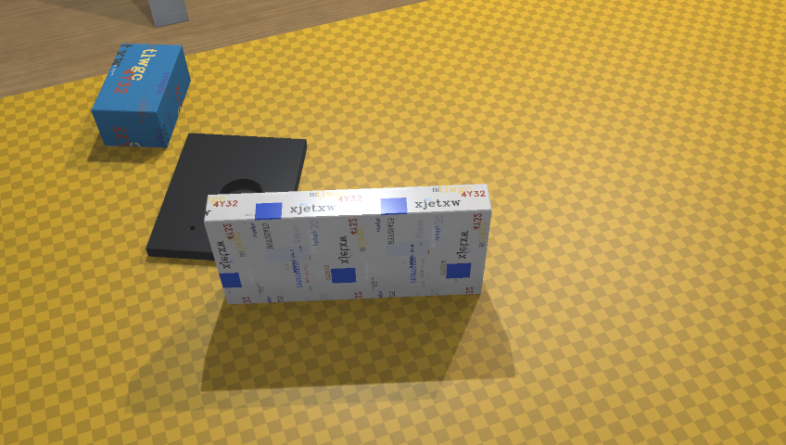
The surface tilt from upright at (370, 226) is 0 degrees.
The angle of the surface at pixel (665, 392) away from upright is 90 degrees.
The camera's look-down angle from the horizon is 49 degrees.
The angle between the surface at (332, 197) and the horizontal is 0 degrees.
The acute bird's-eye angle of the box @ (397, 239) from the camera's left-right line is 3 degrees.
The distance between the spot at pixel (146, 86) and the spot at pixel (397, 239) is 0.341 m.
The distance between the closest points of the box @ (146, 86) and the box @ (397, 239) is 0.188 m.
